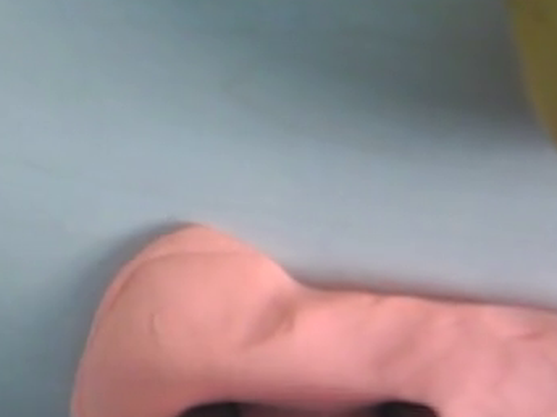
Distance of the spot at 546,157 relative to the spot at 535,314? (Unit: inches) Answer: 1
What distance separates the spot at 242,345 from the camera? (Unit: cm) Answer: 11
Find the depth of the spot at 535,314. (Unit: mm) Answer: 111
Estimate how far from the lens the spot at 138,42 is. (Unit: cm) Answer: 10
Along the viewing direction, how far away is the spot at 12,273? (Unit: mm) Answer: 115
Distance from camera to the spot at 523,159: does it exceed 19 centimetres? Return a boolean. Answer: false
